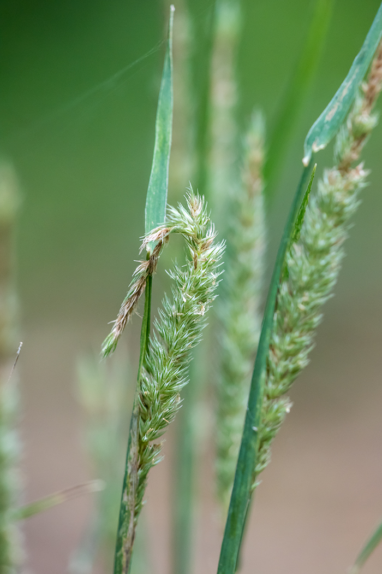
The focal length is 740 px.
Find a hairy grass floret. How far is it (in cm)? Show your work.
Pixel: (177, 328)
Opposite edges: (136, 509), (203, 202)
Size in the image = √((203 - 136)² + (509 - 202)²) = 314 px
Physical size ≈ 4.4 cm
Distance = focal length · physical size / size in the image = 740 · 4.4 / 314 = 10.4 cm
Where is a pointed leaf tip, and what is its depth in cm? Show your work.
Pixel: (160, 146)
Opposite edges: (150, 251), (172, 6)
Size in the image = √((172 - 150)² + (251 - 6)²) = 246 px
Physical size ≈ 3.7 cm
Distance = focal length · physical size / size in the image = 740 · 3.7 / 246 = 11.1 cm
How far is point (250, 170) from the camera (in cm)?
15.4
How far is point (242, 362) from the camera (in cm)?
16.3
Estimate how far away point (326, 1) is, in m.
0.131
